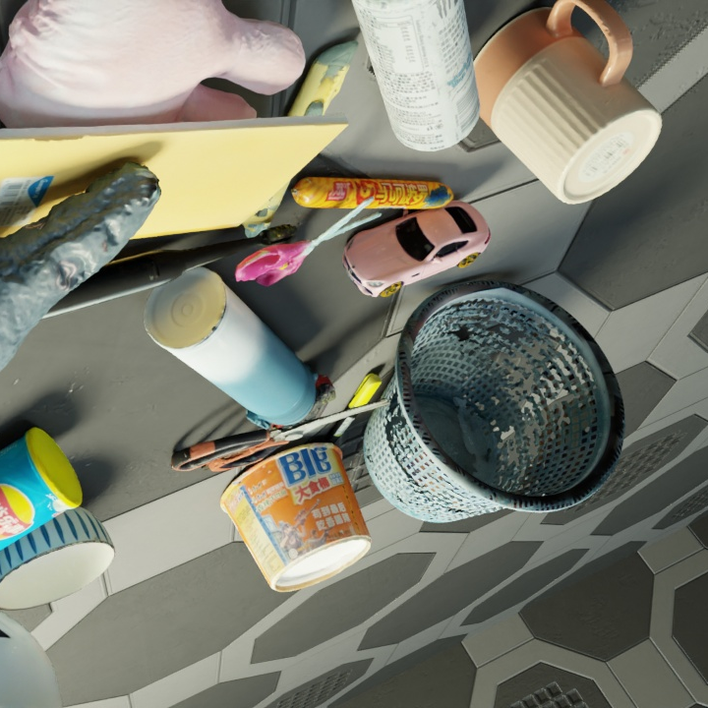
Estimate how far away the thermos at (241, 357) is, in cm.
71.5
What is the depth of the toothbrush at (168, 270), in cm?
60.1
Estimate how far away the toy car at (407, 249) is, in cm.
70.8
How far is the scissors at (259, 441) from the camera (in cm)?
84.5
